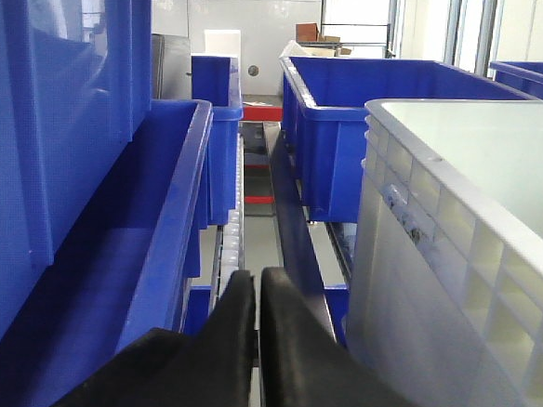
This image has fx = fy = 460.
1. Please compute the straight-line distance between point column 77, row 252 and point column 235, row 67. (Unit: m) No need to be exact.
Somewhere around 0.50 metres.
2. I need the actual distance from point column 498, row 350 to point column 345, row 134, not the on-screen one. (Unit: m) No need to be exact.
I get 0.42 metres.
3. Compute the depth of point column 77, row 252 in camera coordinates. (Unit: m) No need to be exact.
Maybe 0.51 metres.
4. Looking at this photo, what's the depth of point column 464, row 251, in m? No need to be exact.
0.21 metres from the camera.
5. Where along the depth axis is point column 58, row 235, counting from the camera, in m? No need to be exact.
0.26 metres.
